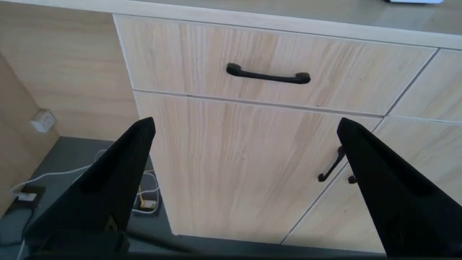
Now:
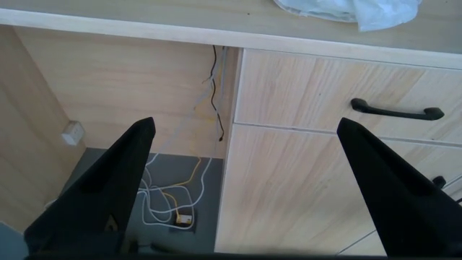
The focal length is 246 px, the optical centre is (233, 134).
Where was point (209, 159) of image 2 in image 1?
hidden
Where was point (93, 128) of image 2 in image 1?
[63, 116]
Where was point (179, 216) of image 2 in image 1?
[143, 201]
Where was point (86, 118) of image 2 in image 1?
[55, 106]
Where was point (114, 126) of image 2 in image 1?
[83, 114]
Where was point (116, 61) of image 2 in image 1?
[75, 49]
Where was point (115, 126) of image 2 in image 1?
[84, 114]
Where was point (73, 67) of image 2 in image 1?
[35, 54]
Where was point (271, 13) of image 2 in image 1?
out of view
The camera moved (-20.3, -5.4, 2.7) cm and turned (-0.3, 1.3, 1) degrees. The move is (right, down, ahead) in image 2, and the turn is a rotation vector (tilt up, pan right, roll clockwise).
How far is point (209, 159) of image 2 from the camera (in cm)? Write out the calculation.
Match in image 1: hidden, so can't triangulate
Depth by eye ≈ 129.0 cm
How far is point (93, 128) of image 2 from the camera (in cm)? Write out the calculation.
Match in image 1: (63, 116)
Lens distortion: small
Corrected for the turn = (63, 116) rotated by (0.3, -1.3, -1) degrees = (54, 117)
Shift in x = 54 - 93 = -39 px
Pixels from centre = 54 - 233 = -179 px
Depth = (focal length × move right - pixels from centre × move ahead) / shift = (246 × (-20.3) - (-179) × 2.7) / (-39) = (-4993.8 - (-483.3)) / (-39) = -4510.5 / (-39) = 115.7 cm
